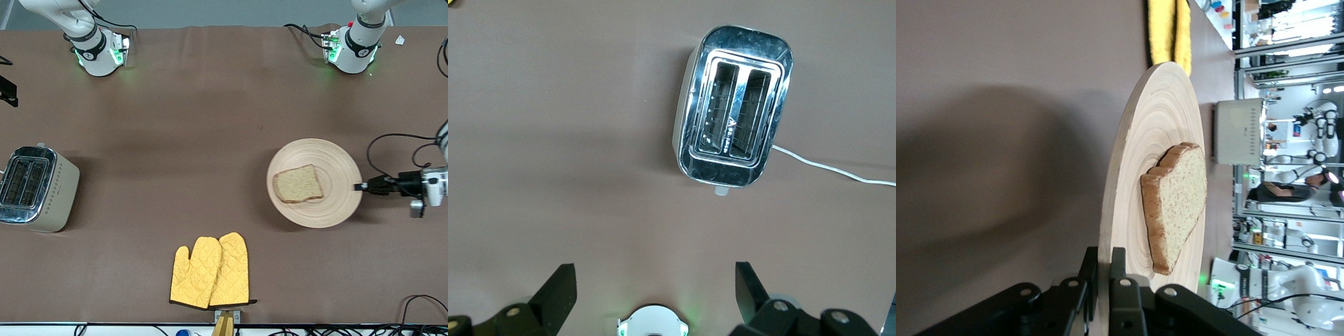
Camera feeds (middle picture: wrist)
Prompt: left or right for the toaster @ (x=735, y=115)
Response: Right.

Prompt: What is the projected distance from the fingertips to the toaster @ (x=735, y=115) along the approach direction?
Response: Approx. 28.2 centimeters.

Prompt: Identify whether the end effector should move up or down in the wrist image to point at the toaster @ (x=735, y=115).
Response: Up.

